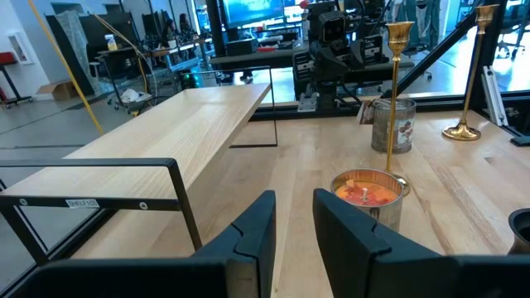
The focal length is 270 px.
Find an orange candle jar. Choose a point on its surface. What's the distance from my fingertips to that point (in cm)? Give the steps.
Where the fingertips would meet: at (292, 198), depth ≈ 11.0 cm
Orange candle jar: at (367, 187), depth ≈ 31.3 cm
Forward = object depth - fingertip depth = 31.3 - 11.0 = 20.3 cm
Right of the fingertips ≈ 10.7 cm
Down from the fingertips ≈ 2.3 cm
Straight-line distance = sqrt(forward^2 + right^2 + down^2) = sqrt(20.3^2 + 10.7^2 + 2.3^2) = 23.1 cm
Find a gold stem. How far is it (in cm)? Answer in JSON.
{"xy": [481, 36], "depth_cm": 50.1}
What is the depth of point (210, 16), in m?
1.026
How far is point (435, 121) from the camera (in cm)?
63.3
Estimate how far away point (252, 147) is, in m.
0.628
